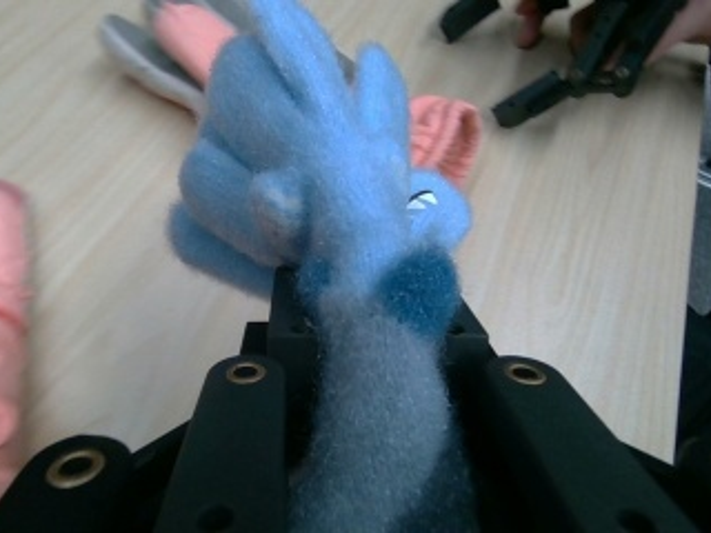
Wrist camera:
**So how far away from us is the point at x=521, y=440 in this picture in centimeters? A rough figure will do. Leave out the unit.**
6

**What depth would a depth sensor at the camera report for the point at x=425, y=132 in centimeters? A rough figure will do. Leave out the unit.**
23

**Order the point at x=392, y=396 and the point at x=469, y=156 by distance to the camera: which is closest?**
point at x=392, y=396

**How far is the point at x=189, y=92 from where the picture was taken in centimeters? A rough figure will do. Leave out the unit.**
25

